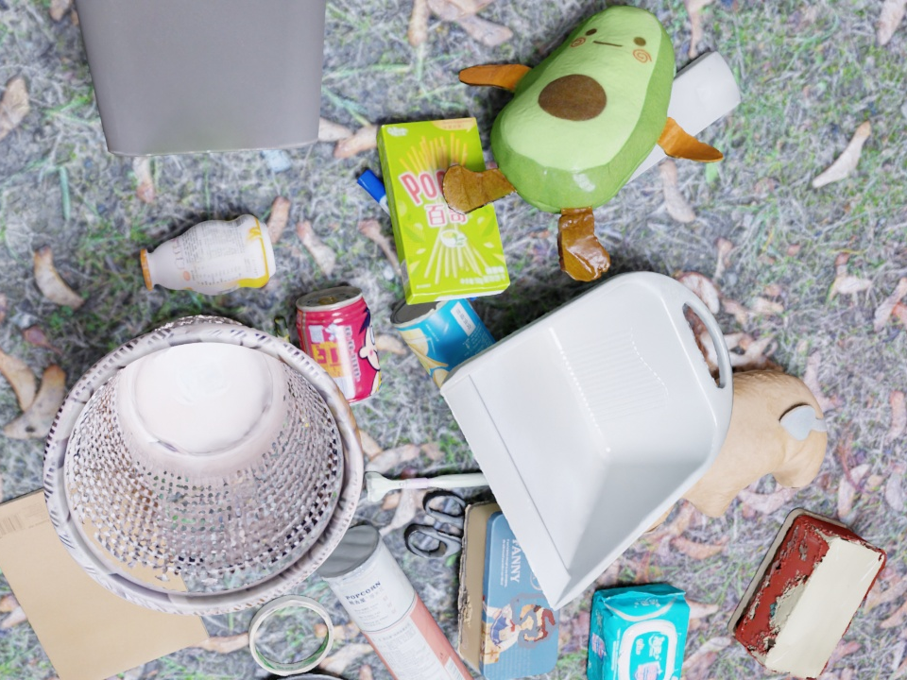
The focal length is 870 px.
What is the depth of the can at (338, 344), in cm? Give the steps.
Edges: (328, 288), (350, 402)
True size ≈ 10.4 cm
Apparent size = √((350 - 328)² + (402 - 288)²) = 116 px
Depth = focal length · true size / apparent size = 870 · 10.4 / 116 = 78.0 cm
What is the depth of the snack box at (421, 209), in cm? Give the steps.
Edges: (425, 121), (459, 298)
True size ≈ 15.2 cm
Apparent size = √((459 - 425)² + (298 - 121)²) = 180 px
Depth = focal length · true size / apparent size = 870 · 15.2 / 180 = 73.5 cm
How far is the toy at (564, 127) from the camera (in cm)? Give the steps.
Edges: (442, 192), (673, 88)
True size ≈ 20.9 cm
Apparent size = √((673 - 442)² + (192 - 88)²) = 253 px
Depth = focal length · true size / apparent size = 870 · 20.9 / 253 = 71.9 cm
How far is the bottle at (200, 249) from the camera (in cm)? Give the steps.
Edges: (142, 269), (273, 248)
True size ≈ 11.2 cm
Apparent size = √((273 - 142)² + (269 - 248)²) = 133 px
Depth = focal length · true size / apparent size = 870 · 11.2 / 133 = 73.3 cm
